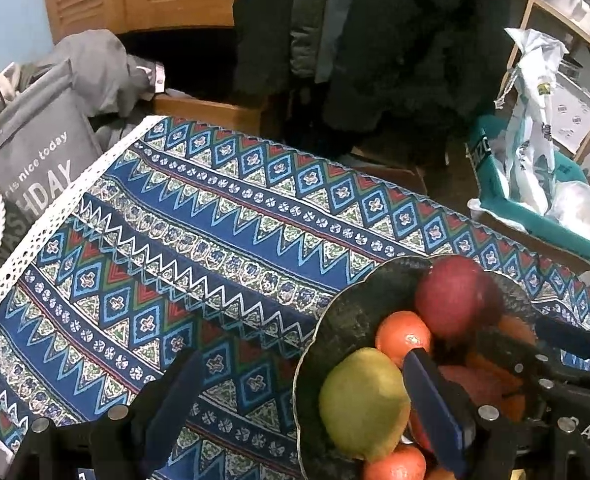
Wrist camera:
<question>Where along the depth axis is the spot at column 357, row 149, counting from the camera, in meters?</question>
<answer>0.765</answer>
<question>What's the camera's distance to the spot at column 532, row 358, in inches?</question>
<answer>3.9</answer>
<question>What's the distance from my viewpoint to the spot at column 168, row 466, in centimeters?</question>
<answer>15.8</answer>
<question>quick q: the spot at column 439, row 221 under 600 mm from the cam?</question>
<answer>yep</answer>
